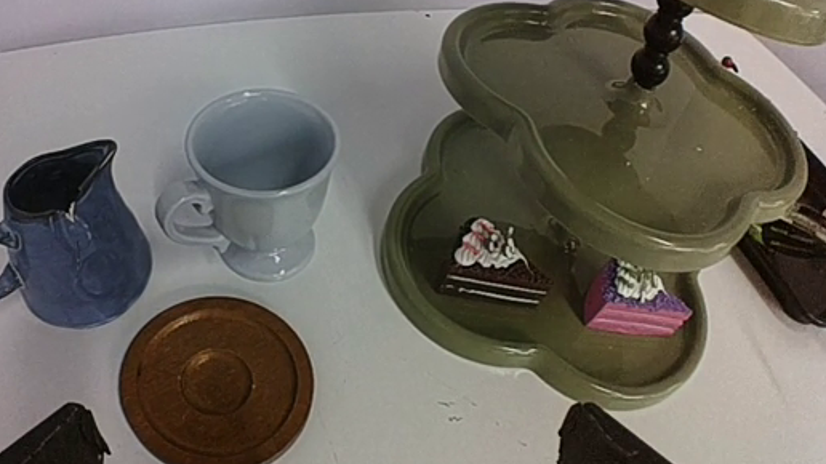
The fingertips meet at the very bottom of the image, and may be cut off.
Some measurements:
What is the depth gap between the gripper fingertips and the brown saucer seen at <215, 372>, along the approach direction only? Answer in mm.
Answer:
148 mm
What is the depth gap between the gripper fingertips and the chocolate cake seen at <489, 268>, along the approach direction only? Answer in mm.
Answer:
206 mm
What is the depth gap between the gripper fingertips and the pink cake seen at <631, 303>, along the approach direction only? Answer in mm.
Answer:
177 mm
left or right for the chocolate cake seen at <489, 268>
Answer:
right
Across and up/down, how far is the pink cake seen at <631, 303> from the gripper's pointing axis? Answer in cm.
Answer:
right 19.0 cm; down 12.5 cm
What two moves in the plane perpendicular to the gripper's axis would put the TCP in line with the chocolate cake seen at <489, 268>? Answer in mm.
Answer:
right 97 mm; down 112 mm
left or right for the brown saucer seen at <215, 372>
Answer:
left
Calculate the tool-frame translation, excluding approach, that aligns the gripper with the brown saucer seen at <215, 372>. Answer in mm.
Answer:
left 67 mm; down 143 mm
